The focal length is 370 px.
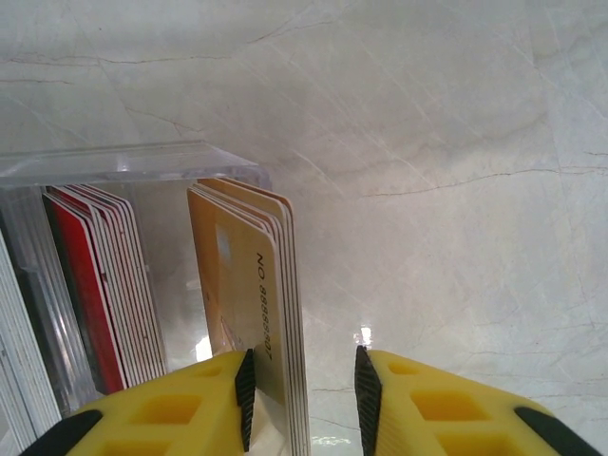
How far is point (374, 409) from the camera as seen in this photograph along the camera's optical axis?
0.237 ft

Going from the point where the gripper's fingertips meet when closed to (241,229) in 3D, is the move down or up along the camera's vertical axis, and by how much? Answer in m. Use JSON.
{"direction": "up", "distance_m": 0.035}

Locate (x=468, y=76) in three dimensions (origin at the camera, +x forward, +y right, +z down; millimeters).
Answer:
(142, 65, -59)

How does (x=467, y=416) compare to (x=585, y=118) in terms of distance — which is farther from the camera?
(x=585, y=118)

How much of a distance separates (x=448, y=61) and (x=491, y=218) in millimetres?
68

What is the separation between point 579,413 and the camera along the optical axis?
0.200 metres

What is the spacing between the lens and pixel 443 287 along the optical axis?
16.9cm

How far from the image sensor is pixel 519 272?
0.170m

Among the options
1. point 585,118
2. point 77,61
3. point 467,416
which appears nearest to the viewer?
point 467,416

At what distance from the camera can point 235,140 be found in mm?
141

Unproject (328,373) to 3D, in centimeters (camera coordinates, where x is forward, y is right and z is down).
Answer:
(17.8, 1.4, 6.9)

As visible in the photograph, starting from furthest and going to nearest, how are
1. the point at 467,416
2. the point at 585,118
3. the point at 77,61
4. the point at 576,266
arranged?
the point at 576,266 → the point at 585,118 → the point at 77,61 → the point at 467,416

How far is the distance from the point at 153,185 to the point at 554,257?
0.582 ft

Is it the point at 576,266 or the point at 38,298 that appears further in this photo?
the point at 576,266

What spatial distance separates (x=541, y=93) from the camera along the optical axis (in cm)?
14.6

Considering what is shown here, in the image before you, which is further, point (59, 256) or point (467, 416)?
point (59, 256)

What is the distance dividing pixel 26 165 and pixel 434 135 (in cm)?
15.6

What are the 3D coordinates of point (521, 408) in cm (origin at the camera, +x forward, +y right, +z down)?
(6.1, 3.7, 3.0)

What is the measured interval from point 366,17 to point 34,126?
0.126 metres

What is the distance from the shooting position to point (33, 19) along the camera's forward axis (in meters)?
0.124

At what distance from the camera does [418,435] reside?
0.181 feet

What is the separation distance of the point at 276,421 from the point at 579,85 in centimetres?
16.6

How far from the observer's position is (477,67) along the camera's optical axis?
0.462ft

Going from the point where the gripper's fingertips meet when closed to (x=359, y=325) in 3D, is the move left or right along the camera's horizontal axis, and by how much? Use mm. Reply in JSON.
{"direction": "right", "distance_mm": 26}

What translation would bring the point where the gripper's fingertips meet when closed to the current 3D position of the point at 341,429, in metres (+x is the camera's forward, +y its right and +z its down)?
(0.097, 0.020, 0.067)

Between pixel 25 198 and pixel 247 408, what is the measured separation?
7.8cm

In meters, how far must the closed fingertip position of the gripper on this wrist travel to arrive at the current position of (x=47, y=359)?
0.071
